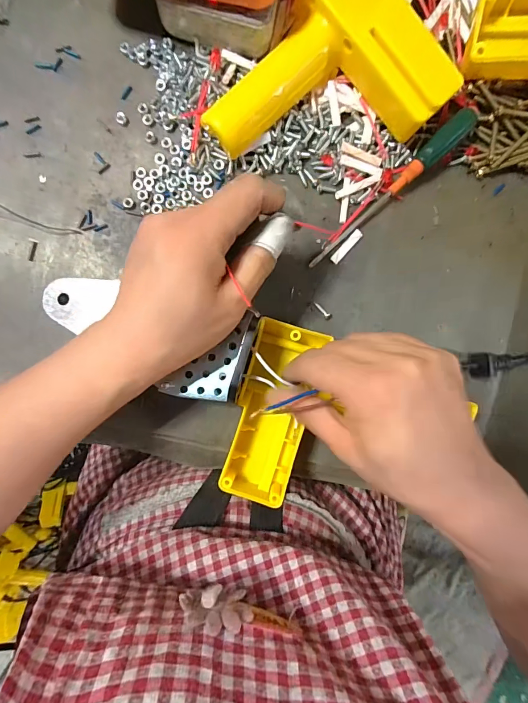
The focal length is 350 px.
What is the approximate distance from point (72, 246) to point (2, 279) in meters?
0.051

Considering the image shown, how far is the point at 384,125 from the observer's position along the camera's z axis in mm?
249

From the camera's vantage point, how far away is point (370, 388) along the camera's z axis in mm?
166

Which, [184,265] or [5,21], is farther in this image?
[5,21]

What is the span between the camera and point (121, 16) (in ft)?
0.795

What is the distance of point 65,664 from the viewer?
138mm

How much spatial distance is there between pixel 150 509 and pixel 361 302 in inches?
9.05

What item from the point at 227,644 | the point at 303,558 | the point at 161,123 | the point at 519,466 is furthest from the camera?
the point at 519,466

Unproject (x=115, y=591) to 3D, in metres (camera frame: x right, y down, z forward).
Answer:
(-0.075, 0.122, 0.180)

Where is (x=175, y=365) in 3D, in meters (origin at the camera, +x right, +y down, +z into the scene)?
(-0.047, 0.007, 0.191)

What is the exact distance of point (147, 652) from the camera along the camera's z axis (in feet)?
0.480

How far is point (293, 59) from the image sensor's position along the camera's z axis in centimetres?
22.7

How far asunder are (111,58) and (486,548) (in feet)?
1.217

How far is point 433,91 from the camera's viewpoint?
8.87 inches

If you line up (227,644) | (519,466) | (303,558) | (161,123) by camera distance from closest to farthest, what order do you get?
(227,644) → (303,558) → (161,123) → (519,466)

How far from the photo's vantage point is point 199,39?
0.237m

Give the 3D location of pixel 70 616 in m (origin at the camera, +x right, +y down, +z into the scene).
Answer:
(-0.087, 0.119, 0.158)

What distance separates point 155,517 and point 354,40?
0.358m

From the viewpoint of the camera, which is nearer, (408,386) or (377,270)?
(408,386)

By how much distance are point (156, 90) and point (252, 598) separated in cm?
33.6

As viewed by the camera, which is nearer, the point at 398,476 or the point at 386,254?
the point at 398,476

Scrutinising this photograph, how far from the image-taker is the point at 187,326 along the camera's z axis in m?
0.174
